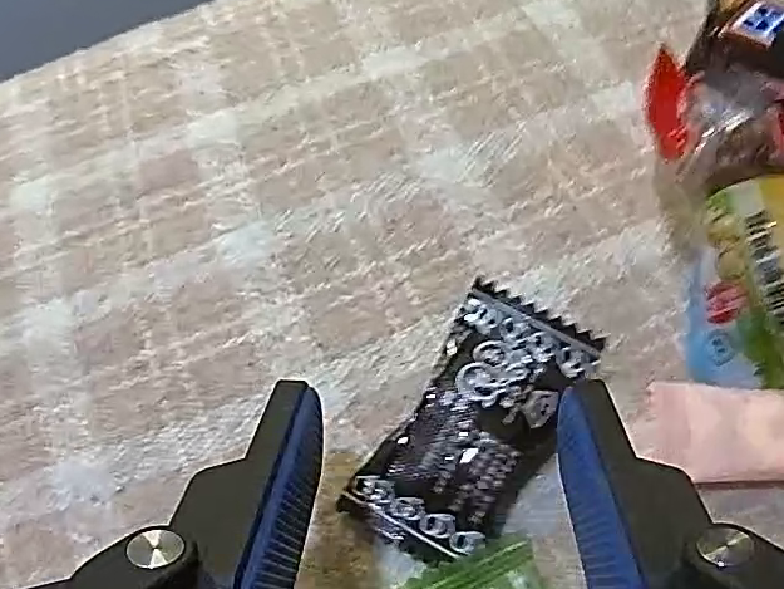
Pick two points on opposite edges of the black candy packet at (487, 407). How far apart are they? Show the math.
True size: about 5.1 cm
Opposite edges: (399, 548), (548, 312)
Size in pixels = sqrt((548 - 399)^2 + (548 - 312)^2) = 279 px
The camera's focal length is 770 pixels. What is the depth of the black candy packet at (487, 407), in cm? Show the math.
Depth = focal length * true size / size in pixels = 770 * 5.1 / 279 = 14.1 cm
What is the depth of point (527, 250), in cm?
16.5
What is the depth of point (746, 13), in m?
0.181
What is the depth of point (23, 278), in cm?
16.0
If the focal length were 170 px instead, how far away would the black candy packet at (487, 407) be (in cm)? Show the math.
Depth = focal length * true size / size in pixels = 170 * 5.1 / 279 = 3.1 cm
